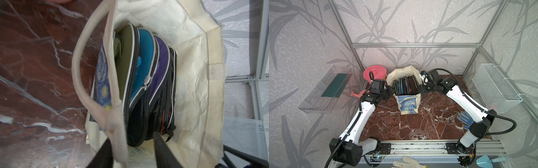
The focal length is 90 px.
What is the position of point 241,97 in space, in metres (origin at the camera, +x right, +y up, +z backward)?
(0.719, -0.092, -0.627)

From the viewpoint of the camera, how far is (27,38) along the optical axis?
0.700ft

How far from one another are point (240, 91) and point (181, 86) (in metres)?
0.677

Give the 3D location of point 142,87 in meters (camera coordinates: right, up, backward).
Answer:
(0.017, -0.008, -0.189)

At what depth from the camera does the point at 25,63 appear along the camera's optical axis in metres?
0.209

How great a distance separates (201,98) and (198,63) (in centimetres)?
9.1

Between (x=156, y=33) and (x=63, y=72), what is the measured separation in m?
0.266

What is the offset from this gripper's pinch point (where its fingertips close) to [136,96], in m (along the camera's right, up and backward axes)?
(0.005, 0.025, -0.095)

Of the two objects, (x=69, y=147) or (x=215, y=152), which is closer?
(x=215, y=152)

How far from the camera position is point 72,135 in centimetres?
25.9

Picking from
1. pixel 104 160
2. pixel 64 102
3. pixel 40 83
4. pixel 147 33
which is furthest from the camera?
pixel 64 102

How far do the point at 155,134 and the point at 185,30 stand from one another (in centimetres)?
23.5

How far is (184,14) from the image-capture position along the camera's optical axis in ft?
0.594

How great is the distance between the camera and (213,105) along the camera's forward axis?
23.4cm

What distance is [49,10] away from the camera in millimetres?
241

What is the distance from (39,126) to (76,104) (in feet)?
0.277

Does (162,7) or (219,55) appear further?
(219,55)

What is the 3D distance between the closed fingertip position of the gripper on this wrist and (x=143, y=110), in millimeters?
116

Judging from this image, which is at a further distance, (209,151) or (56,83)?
(56,83)

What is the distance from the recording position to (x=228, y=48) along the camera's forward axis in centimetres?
48.9

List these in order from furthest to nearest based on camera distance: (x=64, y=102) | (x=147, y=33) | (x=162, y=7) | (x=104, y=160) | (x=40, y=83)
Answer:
(x=64, y=102), (x=40, y=83), (x=147, y=33), (x=162, y=7), (x=104, y=160)

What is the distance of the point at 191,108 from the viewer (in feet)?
0.874

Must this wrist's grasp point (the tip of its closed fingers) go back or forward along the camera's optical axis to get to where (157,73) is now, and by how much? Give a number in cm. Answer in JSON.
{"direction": "forward", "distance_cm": 14.1}

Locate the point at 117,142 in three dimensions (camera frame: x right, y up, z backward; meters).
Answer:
(-0.013, -0.045, -0.076)

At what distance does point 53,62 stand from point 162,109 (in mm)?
307

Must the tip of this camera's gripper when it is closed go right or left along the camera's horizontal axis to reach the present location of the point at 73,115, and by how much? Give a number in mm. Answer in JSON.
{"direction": "left", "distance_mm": 170}

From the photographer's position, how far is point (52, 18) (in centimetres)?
24.4
